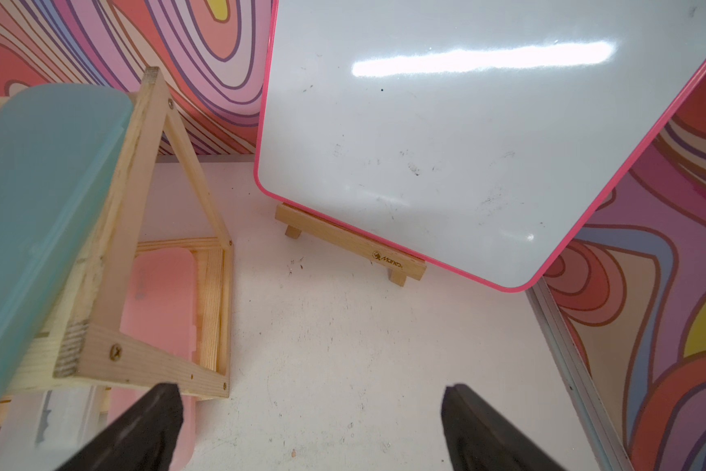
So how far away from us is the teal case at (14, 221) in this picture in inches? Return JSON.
{"estimate_in": 4.8}
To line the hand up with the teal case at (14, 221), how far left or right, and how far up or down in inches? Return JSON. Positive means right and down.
{"right_in": -5.3, "down_in": -1.7}
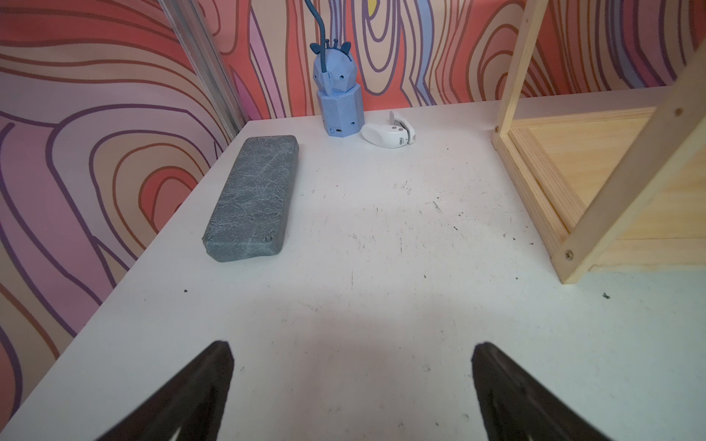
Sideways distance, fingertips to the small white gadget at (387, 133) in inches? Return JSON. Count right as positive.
{"right_in": 1.6}
